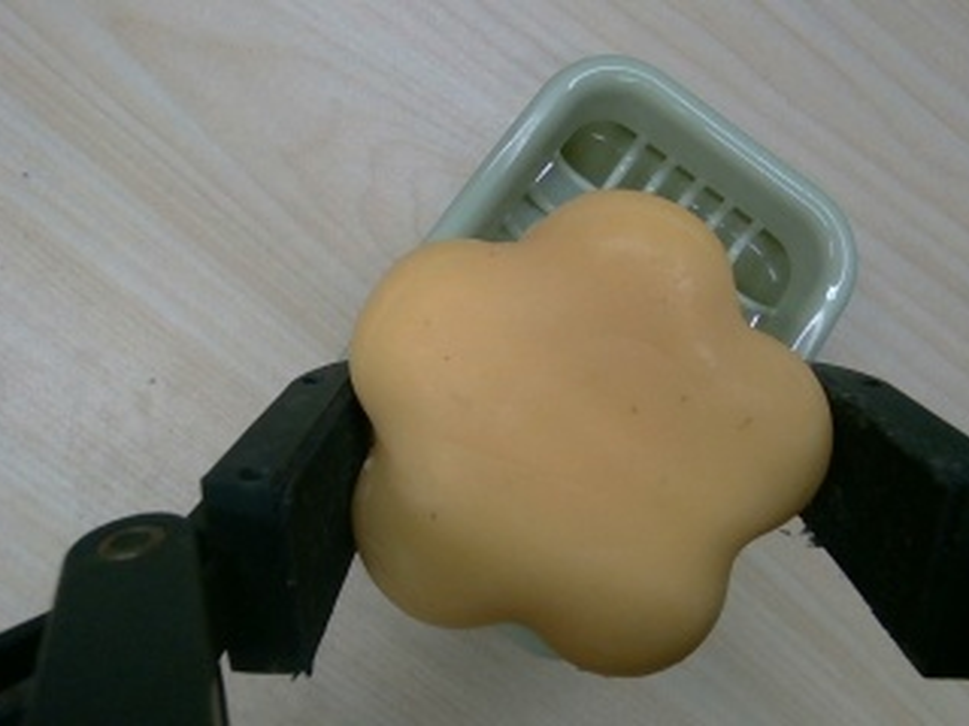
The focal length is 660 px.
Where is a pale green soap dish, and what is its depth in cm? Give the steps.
Location: (616, 131)
Edges: (503, 139), (852, 251)
Size in the image = √((852 - 503)² + (251 - 139)²) = 367 px
Real size ≈ 8.4 cm
Distance = focal length · real size / size in the image = 660 · 8.4 / 367 = 15.1 cm
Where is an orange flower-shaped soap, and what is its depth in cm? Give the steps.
Location: (601, 425)
Edges: (378, 437), (829, 428)
Size in the image = √((829 - 378)² + (437 - 428)²) = 451 px
Real size ≈ 5.5 cm
Distance = focal length · real size / size in the image = 660 · 5.5 / 451 = 8.0 cm
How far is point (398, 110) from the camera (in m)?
0.17
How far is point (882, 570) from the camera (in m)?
0.08
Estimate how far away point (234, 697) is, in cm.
15.9
